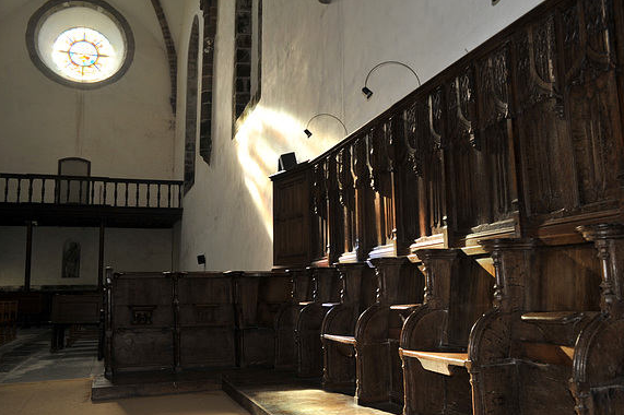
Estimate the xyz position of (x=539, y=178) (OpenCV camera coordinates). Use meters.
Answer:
(1.09, -0.14, 2.74)

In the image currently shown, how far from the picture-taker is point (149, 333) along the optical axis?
5667 mm

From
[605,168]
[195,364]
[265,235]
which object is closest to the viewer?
[605,168]

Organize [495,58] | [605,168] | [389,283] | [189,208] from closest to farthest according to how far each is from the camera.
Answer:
1. [605,168]
2. [495,58]
3. [389,283]
4. [189,208]

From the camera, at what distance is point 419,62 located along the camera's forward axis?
4.46 metres

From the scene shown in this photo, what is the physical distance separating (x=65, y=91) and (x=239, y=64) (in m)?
9.05

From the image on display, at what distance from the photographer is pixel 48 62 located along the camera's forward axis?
1705 cm

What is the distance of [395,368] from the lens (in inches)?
146

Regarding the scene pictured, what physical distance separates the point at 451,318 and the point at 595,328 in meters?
1.17

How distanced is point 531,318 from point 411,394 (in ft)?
3.08

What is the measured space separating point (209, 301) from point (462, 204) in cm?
342

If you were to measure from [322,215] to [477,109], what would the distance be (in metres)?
2.64

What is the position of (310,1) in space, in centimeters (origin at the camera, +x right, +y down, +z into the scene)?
(-1, -247, 687)

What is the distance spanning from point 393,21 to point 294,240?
2.56 metres

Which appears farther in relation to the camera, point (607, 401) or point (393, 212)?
point (393, 212)

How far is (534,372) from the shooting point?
2506mm

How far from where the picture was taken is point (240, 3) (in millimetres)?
10219

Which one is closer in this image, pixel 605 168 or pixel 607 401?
pixel 607 401

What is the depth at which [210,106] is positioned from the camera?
42.7 ft

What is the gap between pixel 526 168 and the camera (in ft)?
9.14

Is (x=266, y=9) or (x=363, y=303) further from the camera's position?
(x=266, y=9)

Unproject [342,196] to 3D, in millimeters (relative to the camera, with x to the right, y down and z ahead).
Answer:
(271, -101, 5065)

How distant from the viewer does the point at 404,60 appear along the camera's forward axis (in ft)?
15.3
